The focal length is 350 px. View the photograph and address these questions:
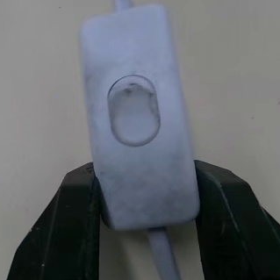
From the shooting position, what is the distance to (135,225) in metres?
0.082

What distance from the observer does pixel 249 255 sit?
63 mm

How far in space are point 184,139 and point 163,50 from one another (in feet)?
0.075

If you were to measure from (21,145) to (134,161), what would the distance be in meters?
0.042

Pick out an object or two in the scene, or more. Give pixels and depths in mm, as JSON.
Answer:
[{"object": "switch", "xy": [137, 115], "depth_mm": 83}]

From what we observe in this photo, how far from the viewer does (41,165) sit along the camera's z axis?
104 mm

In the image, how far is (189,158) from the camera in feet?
0.267

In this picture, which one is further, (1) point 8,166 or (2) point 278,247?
(1) point 8,166

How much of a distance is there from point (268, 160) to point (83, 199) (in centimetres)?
6.4

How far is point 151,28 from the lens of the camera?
8.7 centimetres

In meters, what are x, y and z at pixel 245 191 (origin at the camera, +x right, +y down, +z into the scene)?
(0.022, 0.011, 0.074)

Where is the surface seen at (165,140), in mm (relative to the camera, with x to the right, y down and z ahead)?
(6, 0, 82)

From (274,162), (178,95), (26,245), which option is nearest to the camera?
(26,245)

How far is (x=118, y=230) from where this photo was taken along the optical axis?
0.082 meters

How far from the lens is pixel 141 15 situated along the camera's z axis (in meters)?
0.088

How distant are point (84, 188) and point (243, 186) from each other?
0.111ft

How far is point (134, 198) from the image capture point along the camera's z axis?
8.1 centimetres

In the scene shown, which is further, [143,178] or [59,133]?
[59,133]
